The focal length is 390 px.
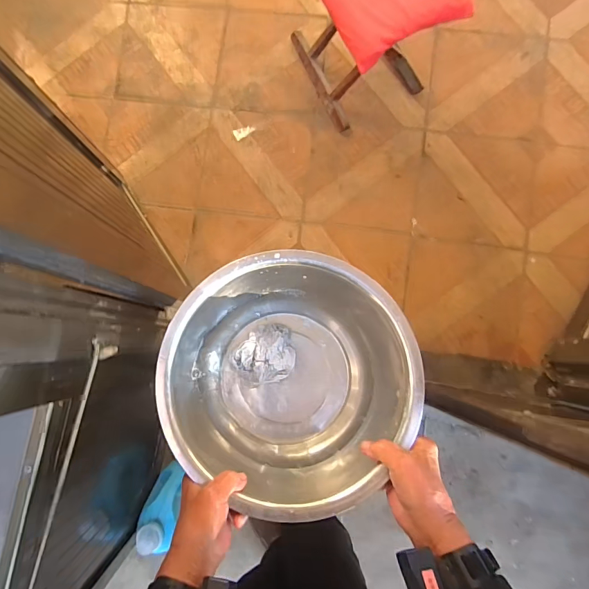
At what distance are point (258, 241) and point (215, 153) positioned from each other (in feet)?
0.94

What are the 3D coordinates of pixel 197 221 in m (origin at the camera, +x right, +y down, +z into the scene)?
(-0.286, -0.208, 1.109)

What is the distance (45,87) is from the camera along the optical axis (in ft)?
3.70

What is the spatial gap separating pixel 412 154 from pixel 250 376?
33.83 inches

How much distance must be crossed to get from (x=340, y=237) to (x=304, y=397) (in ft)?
1.97

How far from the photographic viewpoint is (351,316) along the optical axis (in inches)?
23.84

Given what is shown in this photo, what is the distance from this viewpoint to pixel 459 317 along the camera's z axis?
1088 millimetres

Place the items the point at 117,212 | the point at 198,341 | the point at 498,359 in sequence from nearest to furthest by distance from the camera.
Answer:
the point at 198,341
the point at 117,212
the point at 498,359

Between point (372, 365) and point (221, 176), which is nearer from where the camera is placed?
point (372, 365)

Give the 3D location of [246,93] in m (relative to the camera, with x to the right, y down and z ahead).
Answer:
(-0.146, -0.579, 1.150)

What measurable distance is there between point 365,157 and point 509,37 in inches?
20.52

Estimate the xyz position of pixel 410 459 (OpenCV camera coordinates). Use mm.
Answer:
(135, 199, 468)

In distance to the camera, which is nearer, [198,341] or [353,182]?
[198,341]

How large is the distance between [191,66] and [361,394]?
3.542 ft

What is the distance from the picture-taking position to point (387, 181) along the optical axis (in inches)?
44.53

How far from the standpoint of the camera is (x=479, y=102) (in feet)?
3.77

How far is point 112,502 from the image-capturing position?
803 mm

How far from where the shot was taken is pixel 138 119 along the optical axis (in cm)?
114.6

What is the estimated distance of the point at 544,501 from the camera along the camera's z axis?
1165 mm

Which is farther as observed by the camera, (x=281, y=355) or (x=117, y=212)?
(x=117, y=212)

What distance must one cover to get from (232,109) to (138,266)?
53.5 cm

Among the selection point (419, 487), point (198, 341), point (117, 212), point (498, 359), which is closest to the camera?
point (419, 487)

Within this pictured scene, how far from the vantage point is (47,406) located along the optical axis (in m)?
0.42
